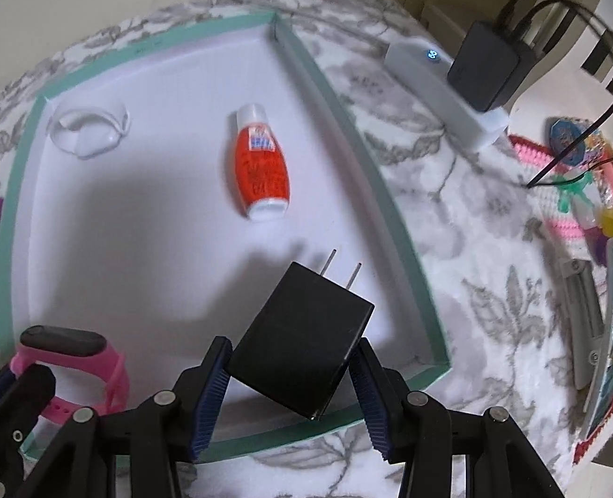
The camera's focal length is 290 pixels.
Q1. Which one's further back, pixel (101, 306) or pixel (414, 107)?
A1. Pixel (414, 107) is the more distant one.

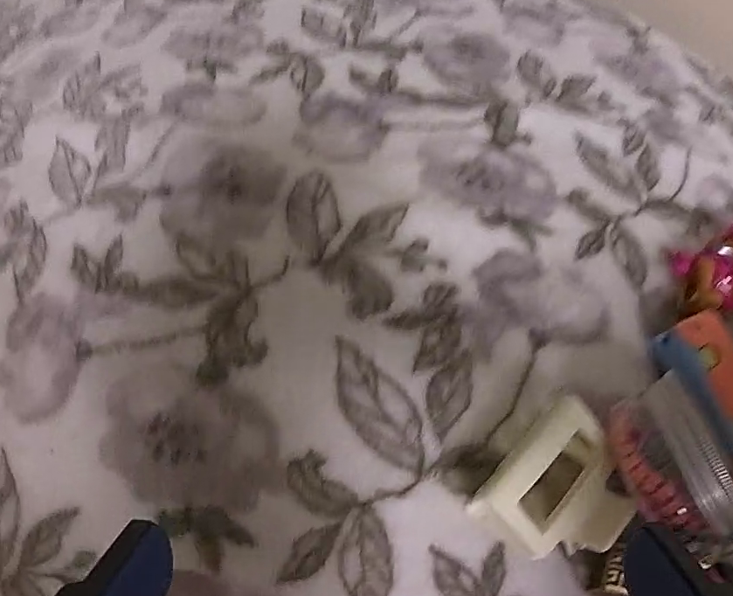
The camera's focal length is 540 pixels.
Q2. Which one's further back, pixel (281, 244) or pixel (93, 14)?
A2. Pixel (93, 14) is the more distant one.

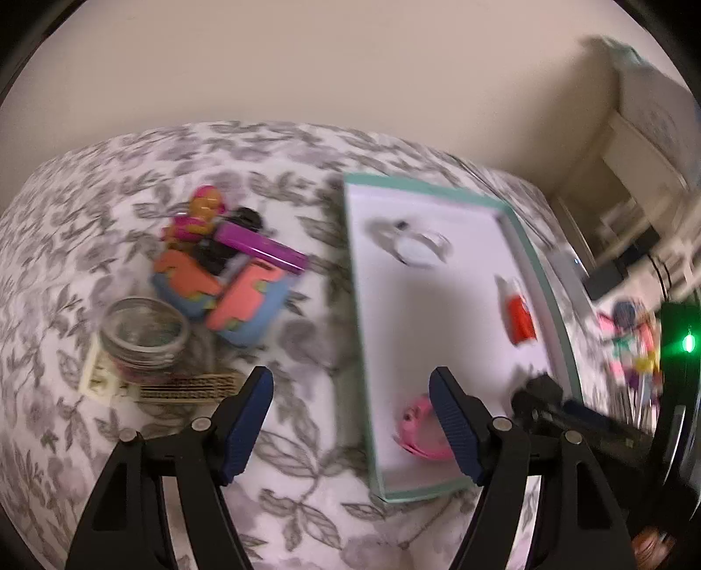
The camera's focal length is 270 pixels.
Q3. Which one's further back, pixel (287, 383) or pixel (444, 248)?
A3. Pixel (444, 248) is the more distant one.

